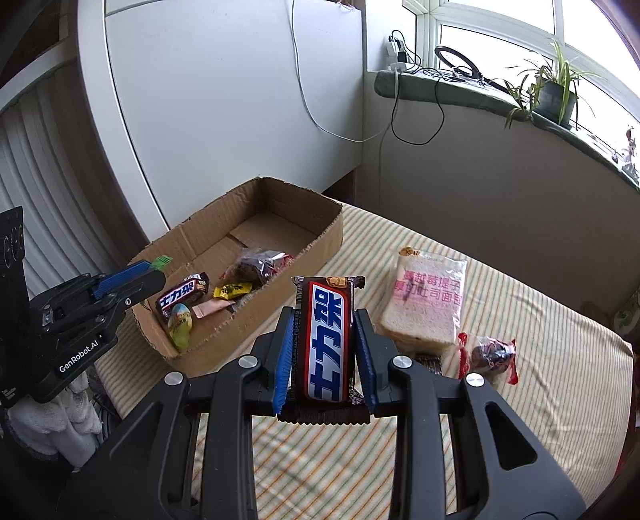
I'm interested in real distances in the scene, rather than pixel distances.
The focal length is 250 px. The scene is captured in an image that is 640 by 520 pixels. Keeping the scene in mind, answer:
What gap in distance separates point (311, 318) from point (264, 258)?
0.187m

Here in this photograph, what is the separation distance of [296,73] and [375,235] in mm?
364

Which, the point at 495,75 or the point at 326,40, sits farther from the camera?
the point at 495,75

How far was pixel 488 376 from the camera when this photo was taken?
19.0 centimetres

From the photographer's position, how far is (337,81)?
502 millimetres

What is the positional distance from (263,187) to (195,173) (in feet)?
0.378

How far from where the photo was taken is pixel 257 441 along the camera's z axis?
6.55 inches

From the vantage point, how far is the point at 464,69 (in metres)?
0.768

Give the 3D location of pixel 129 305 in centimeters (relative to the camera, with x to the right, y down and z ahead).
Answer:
(-13.1, 3.6, 12.9)

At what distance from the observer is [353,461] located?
0.153 m

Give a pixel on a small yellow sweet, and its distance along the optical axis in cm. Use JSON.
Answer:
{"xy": [232, 289], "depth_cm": 27.2}

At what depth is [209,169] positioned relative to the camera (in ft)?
1.181

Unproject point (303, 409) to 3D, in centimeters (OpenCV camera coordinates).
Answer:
(-0.7, 6.5, 8.8)

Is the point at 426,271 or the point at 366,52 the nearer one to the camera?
the point at 426,271

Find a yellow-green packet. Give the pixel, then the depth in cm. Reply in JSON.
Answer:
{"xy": [180, 323], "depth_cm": 22.4}

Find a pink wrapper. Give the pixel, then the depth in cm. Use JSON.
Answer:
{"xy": [211, 307], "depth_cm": 25.5}

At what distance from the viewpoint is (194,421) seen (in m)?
0.059

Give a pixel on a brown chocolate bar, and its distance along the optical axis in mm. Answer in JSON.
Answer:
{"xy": [328, 340], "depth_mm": 102}

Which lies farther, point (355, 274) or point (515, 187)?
point (515, 187)

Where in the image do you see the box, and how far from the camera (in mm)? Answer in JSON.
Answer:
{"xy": [320, 239], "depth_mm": 259}

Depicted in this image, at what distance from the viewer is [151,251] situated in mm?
267

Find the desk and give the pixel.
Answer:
(539, 360)

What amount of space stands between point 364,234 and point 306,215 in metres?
0.087
